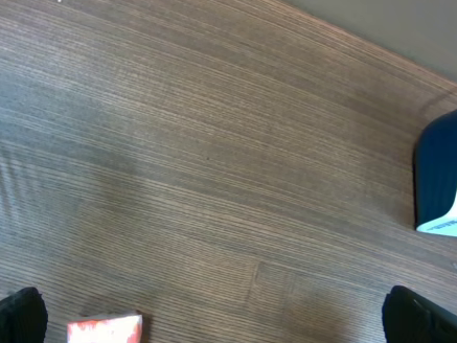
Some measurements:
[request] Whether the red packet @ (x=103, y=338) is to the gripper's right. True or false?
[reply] false
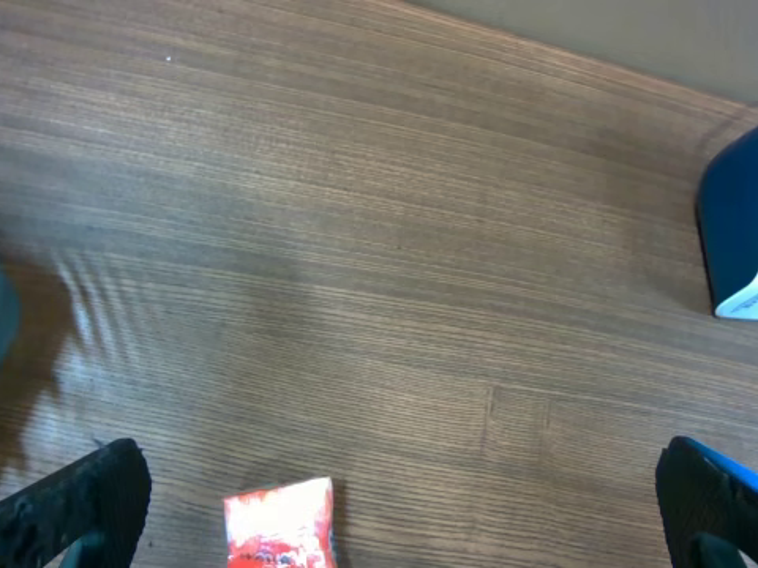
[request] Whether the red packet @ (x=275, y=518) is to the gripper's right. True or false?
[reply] false
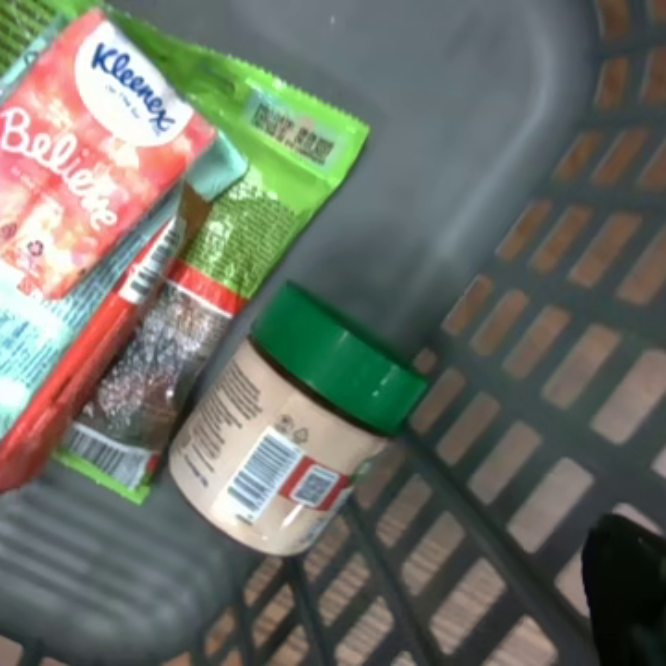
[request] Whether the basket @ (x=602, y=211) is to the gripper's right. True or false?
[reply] true
